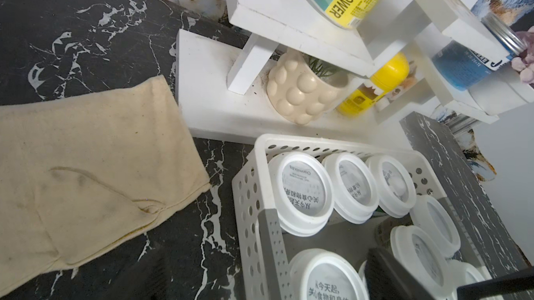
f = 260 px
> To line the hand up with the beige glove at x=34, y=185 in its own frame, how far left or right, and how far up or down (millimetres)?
Left by 169 millimetres, down by 39 millimetres.
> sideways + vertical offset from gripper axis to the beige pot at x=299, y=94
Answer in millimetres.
Right by 37 millimetres, down by 42 millimetres.
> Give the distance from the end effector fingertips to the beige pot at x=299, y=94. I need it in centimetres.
25 centimetres.
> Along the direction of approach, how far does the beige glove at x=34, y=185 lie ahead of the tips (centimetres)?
8 centimetres.
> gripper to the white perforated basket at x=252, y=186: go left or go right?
Left.
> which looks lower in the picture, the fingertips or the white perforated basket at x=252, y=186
The fingertips.
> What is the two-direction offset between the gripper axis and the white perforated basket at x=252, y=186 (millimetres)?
Left by 17 millimetres, down by 83 millimetres.
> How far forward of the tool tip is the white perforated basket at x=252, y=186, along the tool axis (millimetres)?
133 millimetres.
